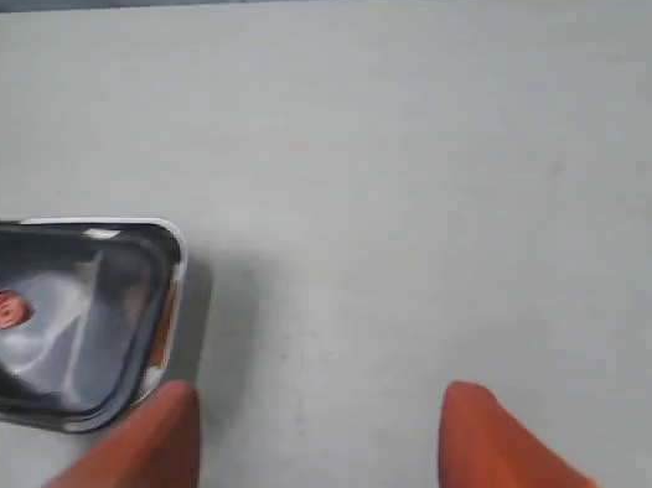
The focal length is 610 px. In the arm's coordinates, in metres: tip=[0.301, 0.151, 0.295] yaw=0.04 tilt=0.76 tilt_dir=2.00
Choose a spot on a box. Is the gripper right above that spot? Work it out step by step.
Box: pixel (174, 258)
Where the gripper would land: (476, 464)
Gap right in the image: about -0.200 m
Gap up in the image: about 0.140 m
Image right, in the arm's axes = (cos(yaw), sin(yaw)) = (cos(0.04), sin(0.04)) = (0.999, 0.040)
Image up, in the arm's axes = (-sin(yaw), cos(yaw)) = (-0.040, 0.999)
Move = gap right * image right + gap up * image up = -0.200 * (0.999, 0.040) + 0.140 * (-0.040, 0.999) = (-0.205, 0.132) m
Target = tip + move = (0.301, 0.151) + (-0.205, 0.132) = (0.096, 0.283) m
Length of the move = sqrt((-0.205)^2 + 0.132^2) = 0.244 m
Lined up (within 0.02 m)? 0.244 >= 0.02, so no
